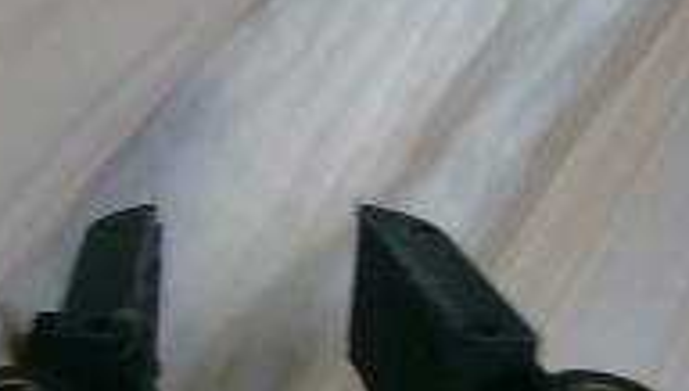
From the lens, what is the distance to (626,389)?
0.248ft

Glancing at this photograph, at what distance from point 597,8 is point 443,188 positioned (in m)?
0.07

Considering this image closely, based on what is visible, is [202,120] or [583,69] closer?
[202,120]

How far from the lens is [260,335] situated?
0.13 m

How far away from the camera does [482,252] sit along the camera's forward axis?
17.0 cm

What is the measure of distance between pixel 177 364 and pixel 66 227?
46 mm

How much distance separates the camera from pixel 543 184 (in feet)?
0.60

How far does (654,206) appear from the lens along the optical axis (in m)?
0.19

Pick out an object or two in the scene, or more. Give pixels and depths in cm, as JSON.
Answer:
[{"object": "cloth", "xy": [436, 26], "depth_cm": 17.9}]

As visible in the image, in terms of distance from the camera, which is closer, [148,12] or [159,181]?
[159,181]

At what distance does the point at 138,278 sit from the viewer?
0.08 meters

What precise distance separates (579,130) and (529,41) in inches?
0.93

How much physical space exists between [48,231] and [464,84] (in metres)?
0.09

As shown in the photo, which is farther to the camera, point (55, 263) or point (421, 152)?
point (421, 152)

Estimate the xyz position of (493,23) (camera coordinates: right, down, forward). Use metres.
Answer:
(0.032, -0.038, 0.185)

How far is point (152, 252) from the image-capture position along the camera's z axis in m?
0.10

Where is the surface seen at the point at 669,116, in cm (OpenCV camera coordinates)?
(7.4, -1.8, 20.0)

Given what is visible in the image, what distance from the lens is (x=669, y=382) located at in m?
0.17
